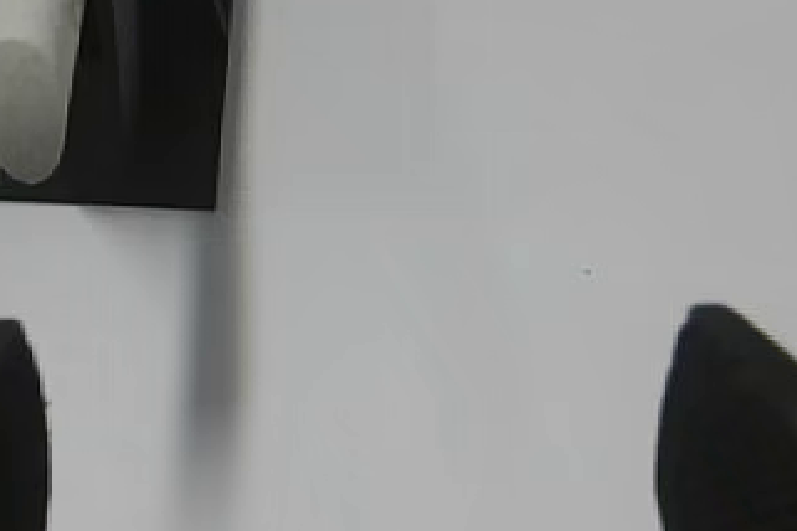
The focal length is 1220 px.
**Question:** Which is the closer one to the gripper tips, the handle @ (x=50, y=8) or the stand @ (x=160, y=83)?
**Answer:** The handle is the nearer one.

